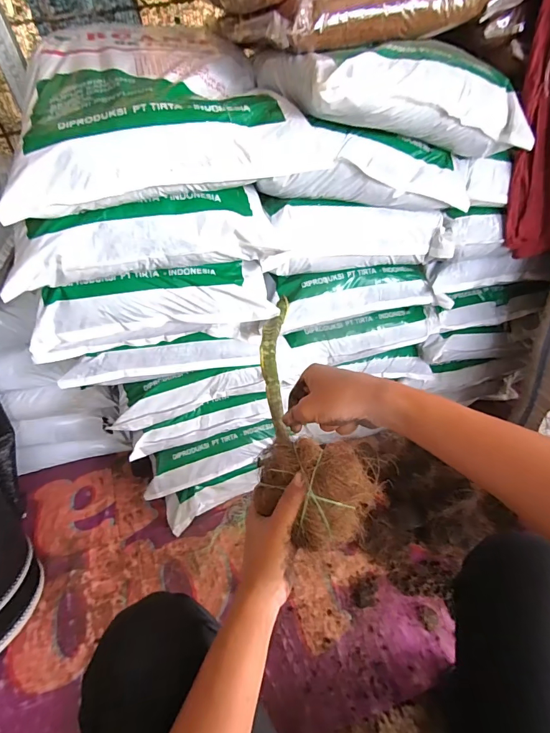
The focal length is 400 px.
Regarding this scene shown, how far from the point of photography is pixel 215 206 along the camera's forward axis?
514 millimetres

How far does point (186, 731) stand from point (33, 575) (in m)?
0.554

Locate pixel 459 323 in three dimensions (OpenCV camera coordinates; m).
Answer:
(0.363, -0.085, 0.781)

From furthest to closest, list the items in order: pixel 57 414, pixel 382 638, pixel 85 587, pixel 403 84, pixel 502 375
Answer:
1. pixel 502 375
2. pixel 57 414
3. pixel 85 587
4. pixel 382 638
5. pixel 403 84

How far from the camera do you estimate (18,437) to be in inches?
32.80

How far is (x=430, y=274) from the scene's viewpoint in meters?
0.698

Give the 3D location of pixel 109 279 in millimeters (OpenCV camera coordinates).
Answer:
(-221, -116, 531)

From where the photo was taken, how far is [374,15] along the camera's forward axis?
48.5 centimetres

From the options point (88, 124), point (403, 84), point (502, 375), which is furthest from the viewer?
point (502, 375)

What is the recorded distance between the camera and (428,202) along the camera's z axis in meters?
0.575

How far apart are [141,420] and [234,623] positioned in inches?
17.30

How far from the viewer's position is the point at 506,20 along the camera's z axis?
1.819ft

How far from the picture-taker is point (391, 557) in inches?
29.27

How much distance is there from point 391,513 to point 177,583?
43.5 cm

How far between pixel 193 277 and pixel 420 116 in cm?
35.2

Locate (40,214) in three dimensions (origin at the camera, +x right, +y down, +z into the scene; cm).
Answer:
(-25.5, -16.5, 43.2)

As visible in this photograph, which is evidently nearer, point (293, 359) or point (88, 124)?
point (88, 124)

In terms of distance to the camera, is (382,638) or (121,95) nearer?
(121,95)

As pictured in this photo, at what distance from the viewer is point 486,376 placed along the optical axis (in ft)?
3.020

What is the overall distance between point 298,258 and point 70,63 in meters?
0.388

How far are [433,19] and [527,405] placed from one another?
64.0cm

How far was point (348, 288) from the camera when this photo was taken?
2.125 feet

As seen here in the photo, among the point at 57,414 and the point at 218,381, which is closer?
the point at 218,381
